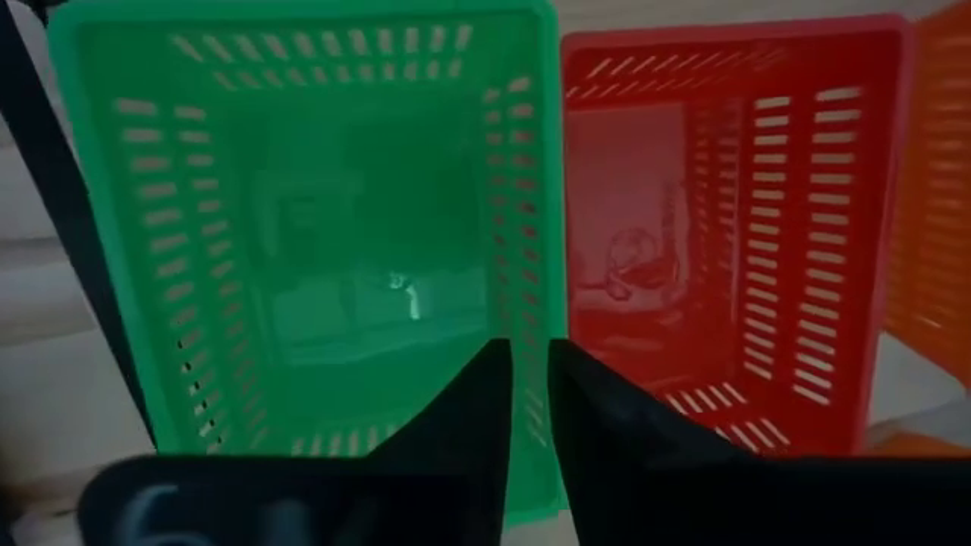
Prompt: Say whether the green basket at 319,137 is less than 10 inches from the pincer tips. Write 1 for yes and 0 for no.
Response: 1

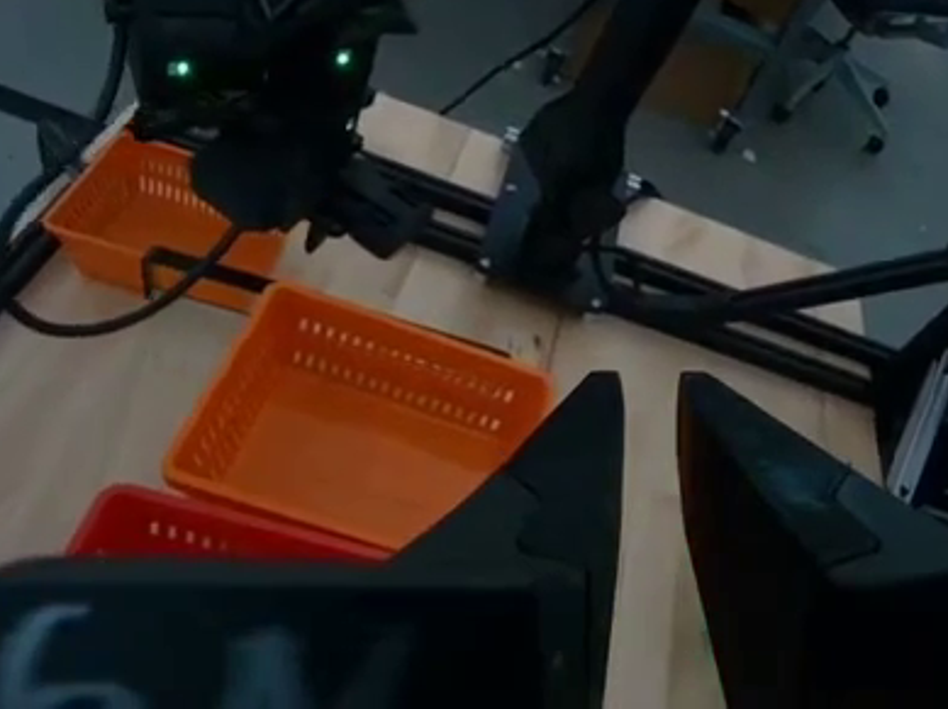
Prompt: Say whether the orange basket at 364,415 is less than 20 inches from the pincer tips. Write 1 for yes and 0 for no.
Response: 1

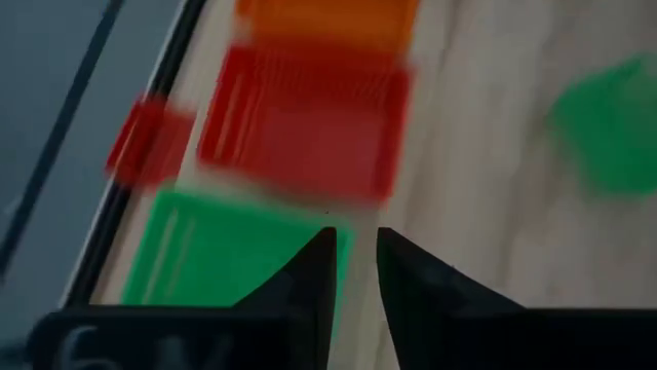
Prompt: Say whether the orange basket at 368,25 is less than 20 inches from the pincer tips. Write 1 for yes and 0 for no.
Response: 1

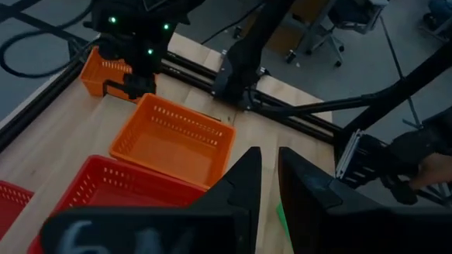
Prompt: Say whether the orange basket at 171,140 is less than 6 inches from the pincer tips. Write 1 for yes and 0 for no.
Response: 0

